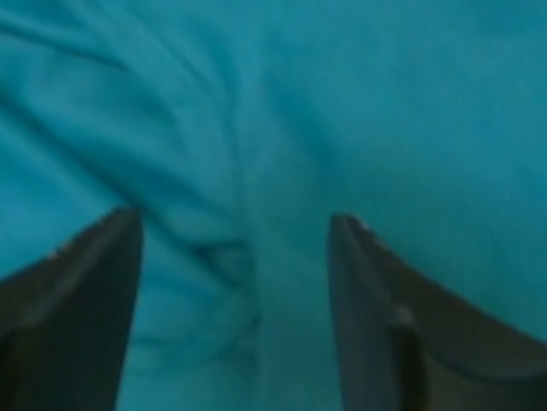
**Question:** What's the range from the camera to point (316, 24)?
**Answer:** 211 mm

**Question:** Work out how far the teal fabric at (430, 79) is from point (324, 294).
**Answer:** 77 mm

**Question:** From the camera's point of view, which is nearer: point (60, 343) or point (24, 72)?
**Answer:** point (60, 343)

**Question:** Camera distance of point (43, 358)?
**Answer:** 83 mm

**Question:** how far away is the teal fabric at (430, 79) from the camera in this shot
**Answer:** 208 mm

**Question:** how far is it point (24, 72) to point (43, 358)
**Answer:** 168 mm

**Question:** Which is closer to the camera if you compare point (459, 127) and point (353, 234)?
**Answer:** point (353, 234)

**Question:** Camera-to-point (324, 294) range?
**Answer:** 223 mm

